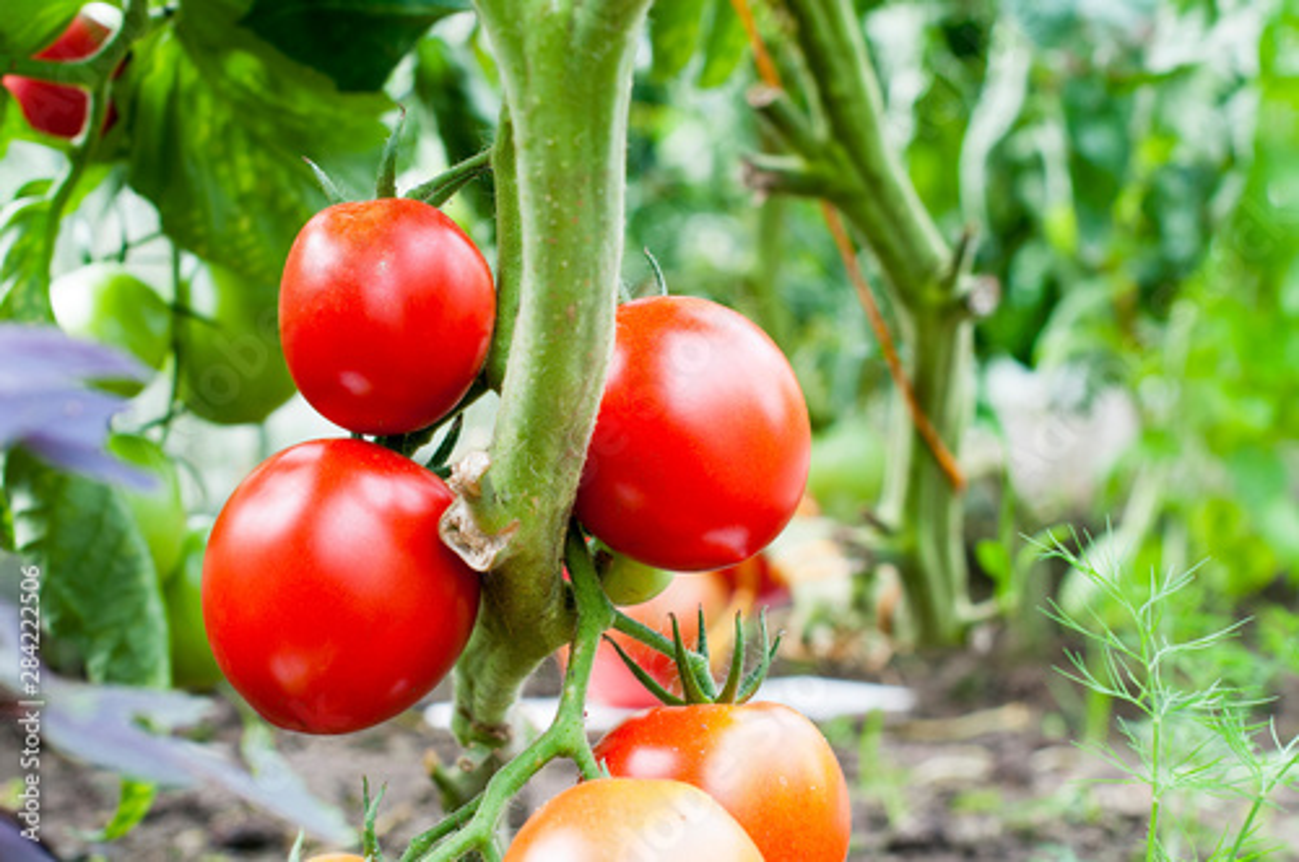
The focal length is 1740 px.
[request] What's the tomato on vine at (336, 588)'s width?
[reply] 0.062 metres.
[request] Longest visible extent of the tomato calyx at (390, 175)?
[reply] 0.040 metres.
